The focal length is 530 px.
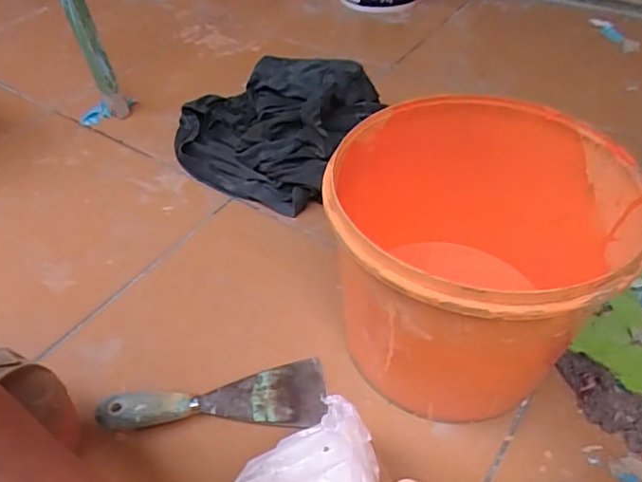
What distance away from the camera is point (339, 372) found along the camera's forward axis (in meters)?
0.50

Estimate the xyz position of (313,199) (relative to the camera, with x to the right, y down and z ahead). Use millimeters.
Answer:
(-10, -52, 665)

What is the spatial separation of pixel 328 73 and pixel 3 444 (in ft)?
2.06

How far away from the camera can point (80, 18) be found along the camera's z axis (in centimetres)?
77.0

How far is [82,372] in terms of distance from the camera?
0.50 metres

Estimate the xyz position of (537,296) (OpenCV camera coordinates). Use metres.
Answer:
(0.126, 0.032, 0.320)

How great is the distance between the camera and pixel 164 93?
3.731 feet

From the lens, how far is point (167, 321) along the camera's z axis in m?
0.55

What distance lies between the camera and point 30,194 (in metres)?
0.70

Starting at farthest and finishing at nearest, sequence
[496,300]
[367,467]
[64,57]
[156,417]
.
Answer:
1. [64,57]
2. [156,417]
3. [367,467]
4. [496,300]

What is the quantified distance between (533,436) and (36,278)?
1.777ft

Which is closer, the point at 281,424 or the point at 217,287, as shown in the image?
the point at 281,424

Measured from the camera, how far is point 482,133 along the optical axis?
485 mm

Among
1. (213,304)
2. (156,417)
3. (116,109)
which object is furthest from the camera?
(116,109)

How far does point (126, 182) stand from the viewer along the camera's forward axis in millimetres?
710

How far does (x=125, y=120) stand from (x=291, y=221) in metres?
0.39

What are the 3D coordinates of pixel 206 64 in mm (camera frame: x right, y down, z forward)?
(-232, -355, 1052)

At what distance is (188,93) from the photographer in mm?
1120

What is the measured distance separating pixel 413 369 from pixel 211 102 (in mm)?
578

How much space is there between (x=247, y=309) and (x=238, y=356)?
2.35 inches

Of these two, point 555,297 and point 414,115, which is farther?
point 414,115

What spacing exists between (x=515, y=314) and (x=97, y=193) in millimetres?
566

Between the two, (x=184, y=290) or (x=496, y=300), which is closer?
(x=496, y=300)
